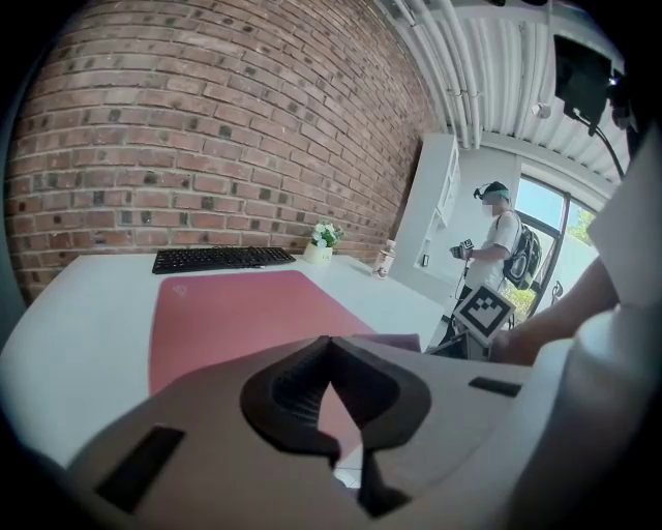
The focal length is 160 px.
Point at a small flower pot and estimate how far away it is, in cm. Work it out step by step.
Pixel: (313, 255)
Edge pixels: (304, 251), (330, 258)
Apparent size = sqrt((330 - 304)^2 + (258 - 251)^2) = 27 px
Real size: about 11.6 cm
Depth = focal length * real size / apparent size = 160 * 11.6 / 27 = 68.7 cm
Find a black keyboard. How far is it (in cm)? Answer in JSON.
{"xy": [189, 258], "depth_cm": 35.1}
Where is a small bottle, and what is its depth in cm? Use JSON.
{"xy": [387, 255], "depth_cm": 64.9}
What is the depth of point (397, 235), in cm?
130.4
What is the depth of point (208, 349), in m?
0.180
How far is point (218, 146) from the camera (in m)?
0.354
